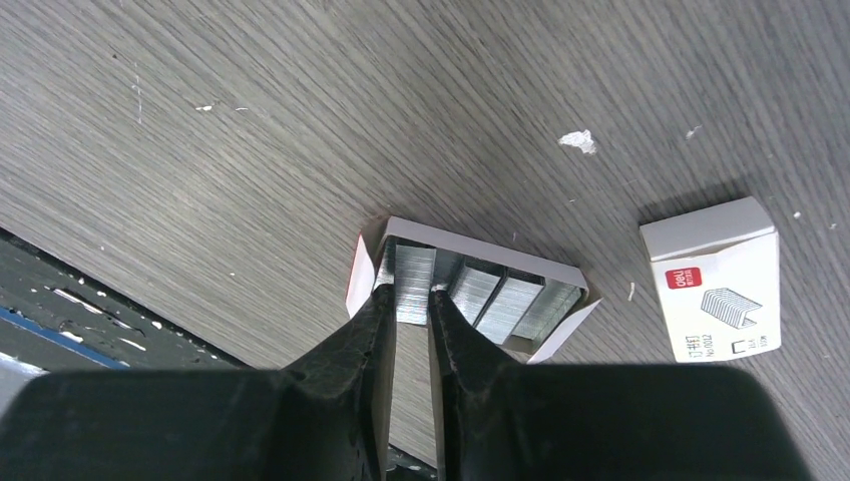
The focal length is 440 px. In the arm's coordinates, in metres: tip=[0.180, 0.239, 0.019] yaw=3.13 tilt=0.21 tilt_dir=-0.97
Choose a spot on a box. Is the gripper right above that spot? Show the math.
Box: at (713, 248)
Going straight down, the gripper lands at: (411, 298)
Offset right in the image ≈ 0.083 m
Offset up in the image ≈ 0.036 m
Image right, in the arm's axes = (cos(yaw), sin(yaw)) = (cos(3.13), sin(3.13)) = (-1.000, 0.012)
Image up, in the arm's axes = (-sin(yaw), cos(yaw)) = (-0.012, -1.000)
Move = offset right × image right + offset up × image up = 0.083 × (-1.000, 0.012) + 0.036 × (-0.012, -1.000) = (-0.083, -0.035) m
New position = tip + move = (0.180, 0.239) + (-0.083, -0.035) = (0.097, 0.204) m
Length of the move = √((-0.083)² + (-0.035)²) = 0.090 m
Lined up (within 0.02 m)? 0.090 ≥ 0.02, so no
